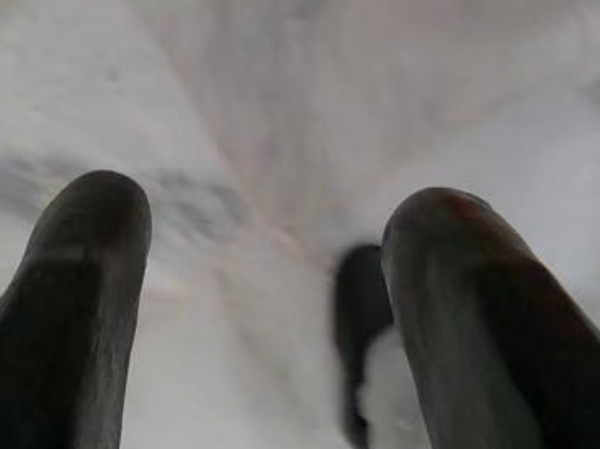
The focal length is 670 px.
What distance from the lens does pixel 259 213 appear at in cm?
64.3

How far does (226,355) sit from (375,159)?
23.7 centimetres

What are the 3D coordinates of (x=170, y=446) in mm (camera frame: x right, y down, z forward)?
(-127, 216, 642)

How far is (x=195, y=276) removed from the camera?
25.22 inches

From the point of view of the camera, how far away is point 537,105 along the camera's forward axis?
0.651 meters

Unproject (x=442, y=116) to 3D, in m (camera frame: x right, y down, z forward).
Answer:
(0.133, -0.103, 0.648)

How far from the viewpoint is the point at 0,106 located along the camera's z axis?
63.3cm

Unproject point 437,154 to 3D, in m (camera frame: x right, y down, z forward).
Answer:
(0.128, -0.067, 0.648)

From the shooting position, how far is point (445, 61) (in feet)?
2.126

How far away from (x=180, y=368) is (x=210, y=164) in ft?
0.658

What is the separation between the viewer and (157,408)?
64.1cm

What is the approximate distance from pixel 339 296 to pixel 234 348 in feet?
0.368

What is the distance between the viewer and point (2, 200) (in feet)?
2.072

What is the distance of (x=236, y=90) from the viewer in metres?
0.641

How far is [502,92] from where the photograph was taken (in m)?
0.650

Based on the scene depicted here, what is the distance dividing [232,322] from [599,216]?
35.8 centimetres
